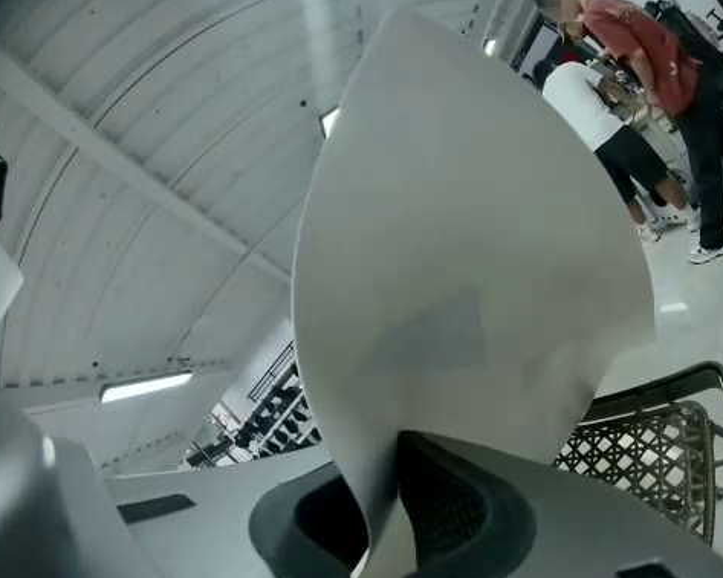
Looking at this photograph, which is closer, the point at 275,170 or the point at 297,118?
the point at 297,118

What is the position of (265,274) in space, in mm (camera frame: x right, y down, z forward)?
(-1410, -229, 3370)

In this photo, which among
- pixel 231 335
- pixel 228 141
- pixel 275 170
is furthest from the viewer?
pixel 231 335

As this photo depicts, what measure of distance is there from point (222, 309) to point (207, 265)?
877 millimetres

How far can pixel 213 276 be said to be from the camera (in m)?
2.516

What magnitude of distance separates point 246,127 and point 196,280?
159.8 cm

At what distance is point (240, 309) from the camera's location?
3406 mm

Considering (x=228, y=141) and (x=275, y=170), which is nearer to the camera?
(x=228, y=141)

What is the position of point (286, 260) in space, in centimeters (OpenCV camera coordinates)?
(-117.0, -45.0, 363.7)

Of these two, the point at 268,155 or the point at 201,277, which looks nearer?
the point at 268,155

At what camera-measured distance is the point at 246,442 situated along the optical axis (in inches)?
121.87

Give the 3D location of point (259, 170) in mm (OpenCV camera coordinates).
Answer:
(-990, -1133, 2096)

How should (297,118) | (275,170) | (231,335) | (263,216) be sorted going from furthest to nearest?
(231,335) → (263,216) → (275,170) → (297,118)

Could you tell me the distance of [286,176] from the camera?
2.431 meters

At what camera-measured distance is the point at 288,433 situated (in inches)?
123.87

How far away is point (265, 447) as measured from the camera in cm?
312.2

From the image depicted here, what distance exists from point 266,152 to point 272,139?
12.4 centimetres

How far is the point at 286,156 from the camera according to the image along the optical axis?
2229mm

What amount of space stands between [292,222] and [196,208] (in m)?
1.396

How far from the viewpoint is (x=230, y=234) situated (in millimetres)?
2144

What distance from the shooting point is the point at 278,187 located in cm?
245.6

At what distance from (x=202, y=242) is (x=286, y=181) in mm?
1070

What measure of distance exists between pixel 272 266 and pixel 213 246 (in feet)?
3.110
